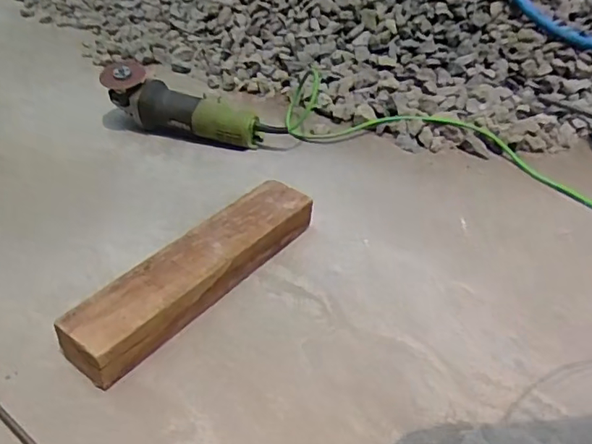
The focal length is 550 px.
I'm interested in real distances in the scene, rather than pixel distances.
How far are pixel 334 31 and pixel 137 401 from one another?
3.076 ft

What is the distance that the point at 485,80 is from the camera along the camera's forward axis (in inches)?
45.12

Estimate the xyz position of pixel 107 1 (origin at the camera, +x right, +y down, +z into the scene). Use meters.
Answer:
(-0.474, -0.553, 1.399)

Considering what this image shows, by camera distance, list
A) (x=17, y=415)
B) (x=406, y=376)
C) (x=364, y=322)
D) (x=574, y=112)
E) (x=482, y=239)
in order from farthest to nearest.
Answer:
(x=574, y=112) → (x=482, y=239) → (x=364, y=322) → (x=406, y=376) → (x=17, y=415)

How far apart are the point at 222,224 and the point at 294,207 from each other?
0.101 metres

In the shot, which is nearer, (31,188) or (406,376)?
(406,376)

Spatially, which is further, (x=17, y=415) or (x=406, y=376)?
(x=406, y=376)

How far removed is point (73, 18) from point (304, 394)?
3.830 feet

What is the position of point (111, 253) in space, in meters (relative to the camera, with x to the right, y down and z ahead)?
(-0.240, 0.041, 0.717)

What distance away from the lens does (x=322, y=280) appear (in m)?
0.698

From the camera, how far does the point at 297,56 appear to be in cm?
120.1

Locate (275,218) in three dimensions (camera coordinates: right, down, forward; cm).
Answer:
(-2.7, -0.5, 71.6)

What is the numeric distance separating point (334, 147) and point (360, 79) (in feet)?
0.651

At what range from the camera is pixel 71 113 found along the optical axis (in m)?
1.029

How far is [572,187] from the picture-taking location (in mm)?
941

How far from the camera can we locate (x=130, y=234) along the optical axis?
752mm

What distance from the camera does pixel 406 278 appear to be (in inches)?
28.13

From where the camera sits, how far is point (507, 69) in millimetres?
1184

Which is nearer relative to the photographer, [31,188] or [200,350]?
[200,350]

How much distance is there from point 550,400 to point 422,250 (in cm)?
25.6

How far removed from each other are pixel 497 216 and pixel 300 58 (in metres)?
0.572

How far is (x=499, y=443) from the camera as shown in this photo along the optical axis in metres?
0.532

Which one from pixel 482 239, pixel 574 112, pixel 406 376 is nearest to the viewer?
pixel 406 376
